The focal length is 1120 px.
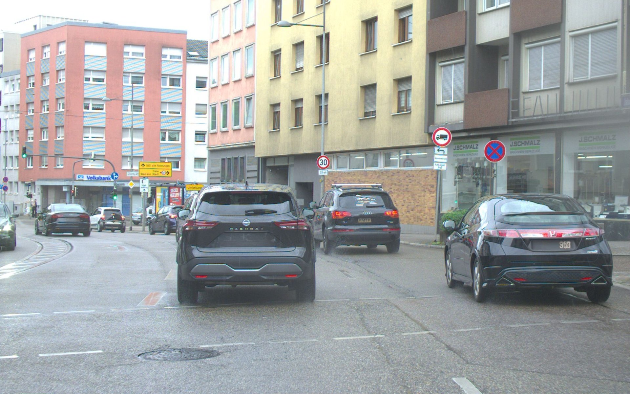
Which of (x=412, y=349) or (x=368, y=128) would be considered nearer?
(x=412, y=349)

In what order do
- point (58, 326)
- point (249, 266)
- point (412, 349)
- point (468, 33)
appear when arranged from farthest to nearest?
point (468, 33)
point (249, 266)
point (58, 326)
point (412, 349)

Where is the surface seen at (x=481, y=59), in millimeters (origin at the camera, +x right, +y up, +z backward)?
(5834, 4585, -38839)

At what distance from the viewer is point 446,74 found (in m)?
41.6

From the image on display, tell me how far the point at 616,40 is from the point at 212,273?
21.1 m

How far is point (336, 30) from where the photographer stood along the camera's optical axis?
5157 centimetres

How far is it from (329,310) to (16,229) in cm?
2019

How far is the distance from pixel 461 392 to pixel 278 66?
5155cm

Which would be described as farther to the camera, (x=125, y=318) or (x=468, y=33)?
(x=468, y=33)

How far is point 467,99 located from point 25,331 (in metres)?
29.9

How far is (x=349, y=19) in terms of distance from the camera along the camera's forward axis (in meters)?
50.1

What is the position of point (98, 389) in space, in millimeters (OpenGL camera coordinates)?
(-1624, -1480, -8507)

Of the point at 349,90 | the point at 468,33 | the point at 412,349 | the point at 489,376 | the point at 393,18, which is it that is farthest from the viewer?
the point at 349,90

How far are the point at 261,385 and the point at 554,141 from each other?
27972 millimetres

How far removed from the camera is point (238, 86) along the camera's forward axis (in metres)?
67.0

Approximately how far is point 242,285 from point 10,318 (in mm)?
2784

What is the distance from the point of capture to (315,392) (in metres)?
8.42

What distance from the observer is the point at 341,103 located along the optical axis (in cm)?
5087

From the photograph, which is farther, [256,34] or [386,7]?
[256,34]

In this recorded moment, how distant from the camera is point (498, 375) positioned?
30.1 ft

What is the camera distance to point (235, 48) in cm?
6777

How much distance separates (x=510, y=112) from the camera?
1441 inches

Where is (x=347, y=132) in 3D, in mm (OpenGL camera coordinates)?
(1559, 2691, -50024)
